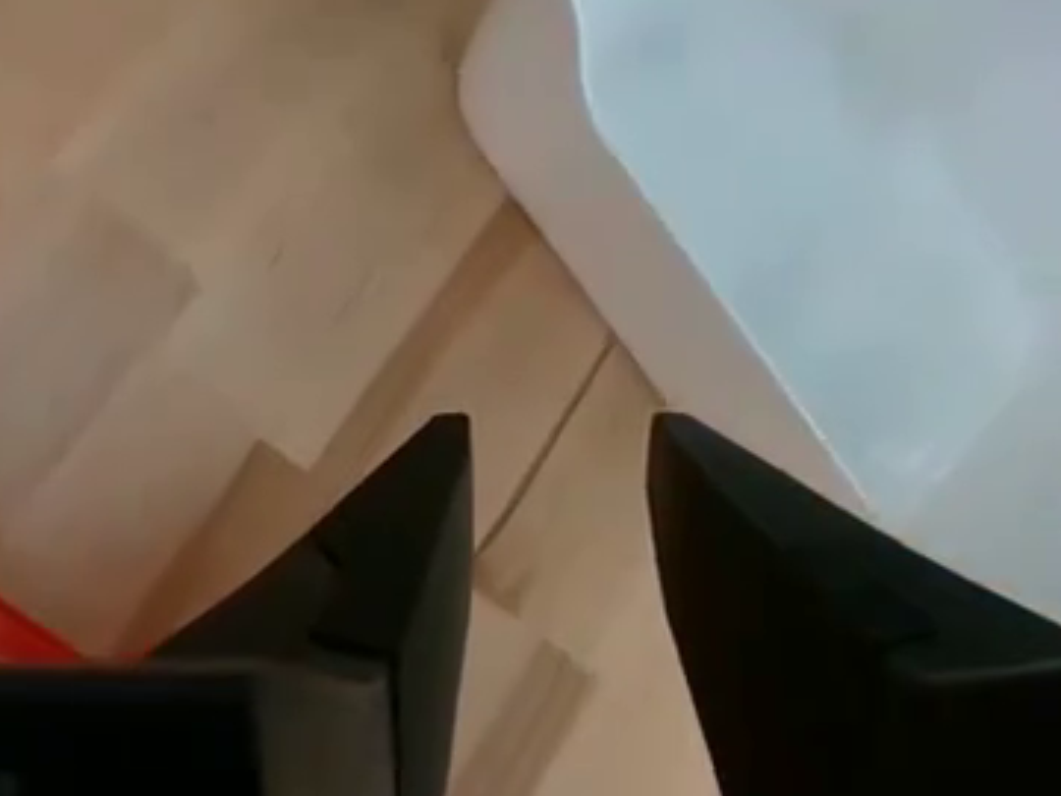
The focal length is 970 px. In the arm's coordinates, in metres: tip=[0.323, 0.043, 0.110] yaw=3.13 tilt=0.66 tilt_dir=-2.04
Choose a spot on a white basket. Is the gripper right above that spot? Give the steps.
White basket: at (867, 137)
Going straight down, the gripper lands at: (369, 503)
Error right in the image ≈ 0.151 m
Error up in the image ≈ 0.110 m
Image right, in the arm's axes = (cos(yaw), sin(yaw)) = (cos(3.13), sin(3.13)) = (-1.000, 0.012)
Image up, in the arm's axes = (-sin(yaw), cos(yaw)) = (-0.012, -1.000)
Move = error right * image right + error up * image up = 0.151 * (-1.000, 0.012) + 0.110 * (-0.012, -1.000) = (-0.152, -0.108) m
New position = tip + move = (0.323, 0.043) + (-0.152, -0.108) = (0.171, -0.065) m
Distance to move = sqrt((-0.152)^2 + (-0.108)^2) = 0.186 m
Lined up (within 0.02 m)? 0.186 >= 0.02, so no
